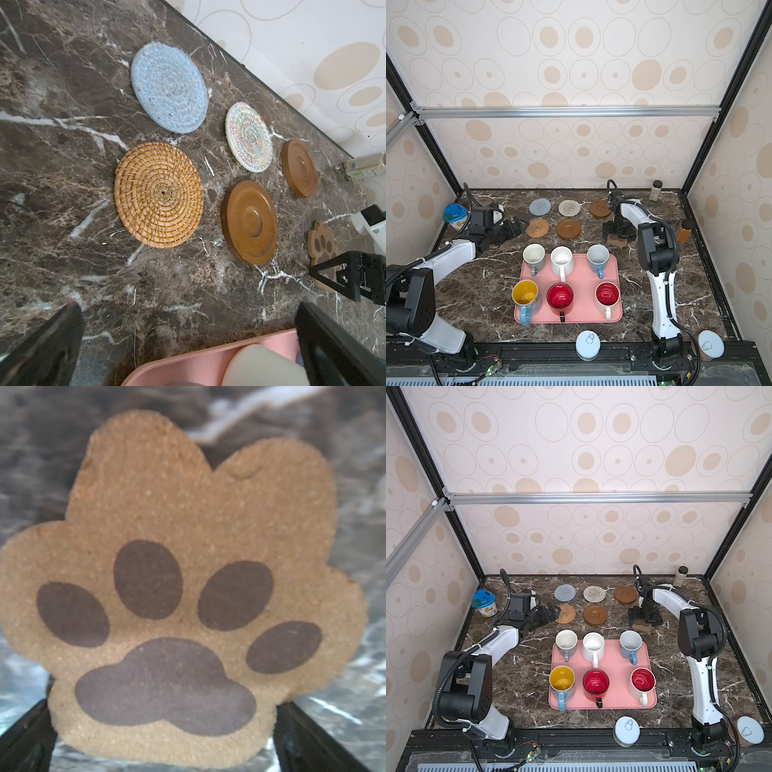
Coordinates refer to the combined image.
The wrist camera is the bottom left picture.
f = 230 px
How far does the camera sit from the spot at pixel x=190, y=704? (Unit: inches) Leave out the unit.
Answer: 3.4
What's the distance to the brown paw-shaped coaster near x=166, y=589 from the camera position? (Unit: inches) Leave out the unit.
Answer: 2.6
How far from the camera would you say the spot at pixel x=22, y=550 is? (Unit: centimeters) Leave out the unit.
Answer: 5.7
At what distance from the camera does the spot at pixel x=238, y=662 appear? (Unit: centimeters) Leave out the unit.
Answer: 8.1
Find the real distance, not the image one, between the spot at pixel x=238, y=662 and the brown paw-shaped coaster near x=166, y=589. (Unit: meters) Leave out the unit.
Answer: 0.036
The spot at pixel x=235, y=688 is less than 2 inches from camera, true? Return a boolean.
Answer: False
